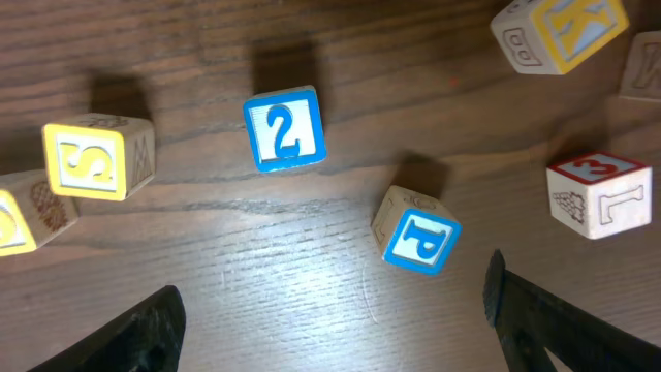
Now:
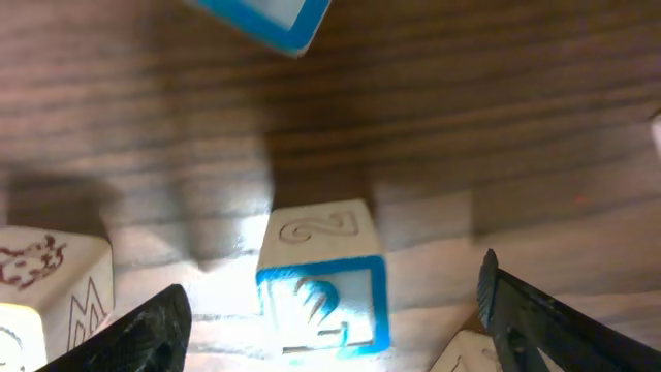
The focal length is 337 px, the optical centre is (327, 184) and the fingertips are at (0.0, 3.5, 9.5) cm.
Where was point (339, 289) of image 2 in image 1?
[292, 113]
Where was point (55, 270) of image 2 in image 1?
[125, 125]
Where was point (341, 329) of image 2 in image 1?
[295, 144]
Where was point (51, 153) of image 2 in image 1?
[118, 61]
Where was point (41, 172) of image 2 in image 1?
[111, 74]
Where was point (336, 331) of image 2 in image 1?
[292, 146]
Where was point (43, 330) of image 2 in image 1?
[124, 150]
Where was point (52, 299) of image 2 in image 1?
[127, 134]
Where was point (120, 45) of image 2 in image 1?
out of view
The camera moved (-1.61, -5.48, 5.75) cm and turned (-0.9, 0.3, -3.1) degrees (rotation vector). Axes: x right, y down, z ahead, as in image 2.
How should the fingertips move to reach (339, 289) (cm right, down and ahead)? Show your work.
Same point in image 1: (292, 113)
Lens distortion: small
Without the rotation = (292, 113) rotated by (0.9, -0.3, 3.1) degrees = (294, 106)
Disparity in y = 106 − 289 = -183 px
Pixels from centre = 106 − 184 = -78 px
Depth = (focal length × move down − pixels from centre × move ahead) ÷ disparity = (337 × (-5.48) − (-78) × 5.75) ÷ (-183) = (-1846.76 − (-448.5)) ÷ (-183) = -1398.26 ÷ (-183) = 7.6 cm
Right of the camera = (x − centre x) × depth ÷ focal length = (339 − 327) × 7.6 ÷ 337 = 0.3 cm
Down from the camera = (y − centre y) × depth ÷ focal length = (289 − 184) × 7.6 ÷ 337 = 2.4 cm
From the fingertips = (right, down, depth) − fingertips = (0.3, 2.4, 7.6) − (0.0, 3.5, 9.5) = (0.3, -1.1, -1.9) cm
Would closing now pinch that exact spot? maybe
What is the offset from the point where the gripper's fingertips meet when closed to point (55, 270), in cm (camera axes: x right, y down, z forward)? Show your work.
Same point in image 1: (125, 125)
Lens distortion: small
Without the rotation = (125, 125) rotated by (0.9, -0.3, 3.1) degrees = (126, 108)
Disparity in y = 108 − 270 = -162 px
Pixels from centre = 108 − 184 = -76 px
Depth = (focal length × move down − pixels from centre × move ahead) ÷ disparity = (337 × (-5.48) − (-76) × 5.75) ÷ (-162) = (-1846.76 − (-437)) ÷ (-162) = -1409.76 ÷ (-162) = 8.7 cm
Right of the camera = (x − centre x) × depth ÷ focal length = (55 − 327) × 8.7 ÷ 337 = -7.0 cm
Down from the camera = (y − centre y) × depth ÷ focal length = (270 − 184) × 8.7 ÷ 337 = 2.2 cm
From the fingertips = (right, down, depth) − fingertips = (-7.0, 2.2, 8.7) − (0.0, 3.5, 9.5) = (-7.0, -1.3, -0.8) cm
Would closing now pinch that exact spot? no
